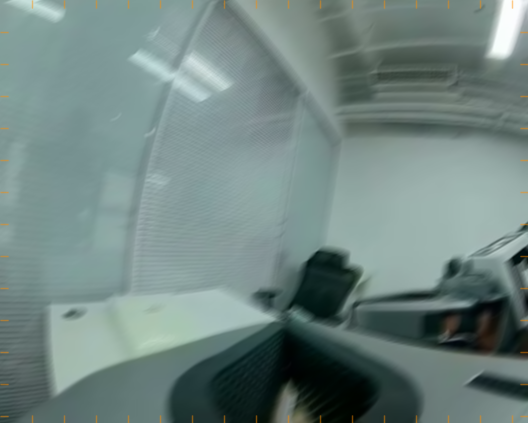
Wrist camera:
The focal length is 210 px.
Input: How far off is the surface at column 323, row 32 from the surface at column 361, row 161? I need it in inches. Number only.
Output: 61.7
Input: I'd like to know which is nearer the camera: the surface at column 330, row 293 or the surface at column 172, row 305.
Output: surface at column 172, row 305
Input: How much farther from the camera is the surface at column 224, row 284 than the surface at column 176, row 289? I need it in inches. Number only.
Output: 10.3
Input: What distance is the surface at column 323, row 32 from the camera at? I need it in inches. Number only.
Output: 70.5
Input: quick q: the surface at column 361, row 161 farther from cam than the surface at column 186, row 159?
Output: yep
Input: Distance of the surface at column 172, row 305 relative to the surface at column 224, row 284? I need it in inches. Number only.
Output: 17.9
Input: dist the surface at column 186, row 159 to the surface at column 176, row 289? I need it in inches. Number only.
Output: 24.5
